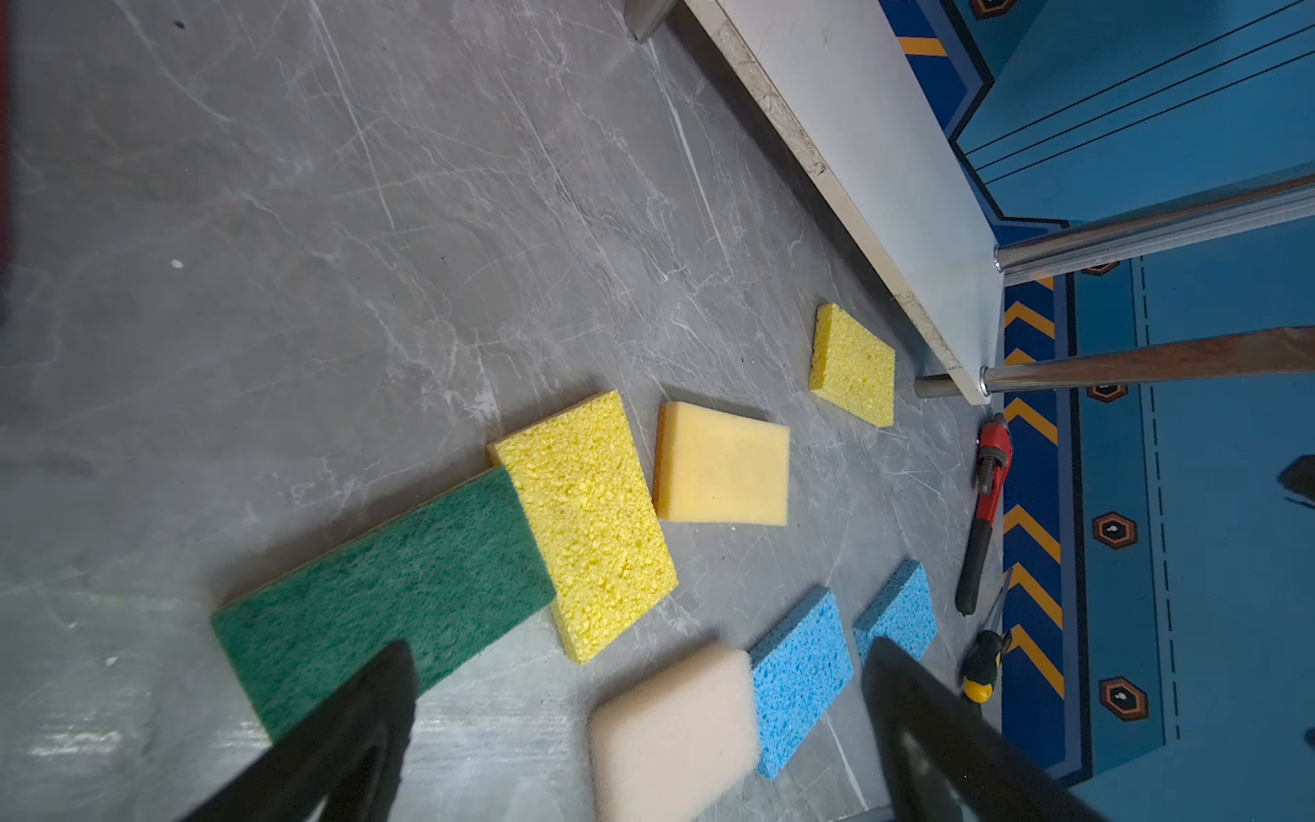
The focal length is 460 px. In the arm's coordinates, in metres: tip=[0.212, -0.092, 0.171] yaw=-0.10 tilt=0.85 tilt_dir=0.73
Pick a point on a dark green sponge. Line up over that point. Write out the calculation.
Dark green sponge: pixel (440, 580)
Spot straight below the gripper: (454, 557)
Gap right in the image ≈ -0.005 m
Gap up in the image ≈ -0.009 m
Image right, in the arm's axes = (cos(yaw), sin(yaw)) = (cos(-0.10), sin(-0.10)) = (0.995, -0.100)
Image up, in the arm's axes = (-sin(yaw), cos(yaw)) = (0.100, 0.995)
Move = gap right * image right + gap up * image up = -0.005 * (0.995, -0.100) + (-0.009) * (0.100, 0.995) = (-0.006, -0.008) m
Target = tip + move = (0.212, -0.092) + (-0.006, -0.008) = (0.206, -0.100) m
Length of the move = sqrt((-0.006)^2 + (-0.008)^2) = 0.010 m
Lined up before moving (within 0.02 m)? 0.010 < 0.02, so yes
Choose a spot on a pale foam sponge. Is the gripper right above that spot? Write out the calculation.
Pale foam sponge: pixel (673, 738)
Spot straight below the gripper: (454, 557)
Gap right in the image ≈ 0.122 m
Gap up in the image ≈ -0.107 m
Image right, in the arm's axes = (cos(yaw), sin(yaw)) = (cos(-0.10), sin(-0.10)) = (0.995, -0.100)
Image up, in the arm's axes = (-sin(yaw), cos(yaw)) = (0.100, 0.995)
Move = gap right * image right + gap up * image up = 0.122 * (0.995, -0.100) + (-0.107) * (0.100, 0.995) = (0.111, -0.119) m
Target = tip + move = (0.212, -0.092) + (0.111, -0.119) = (0.323, -0.211) m
Length of the move = sqrt(0.111^2 + (-0.119)^2) = 0.163 m
Lined up (within 0.02 m)? 0.163 >= 0.02, so no
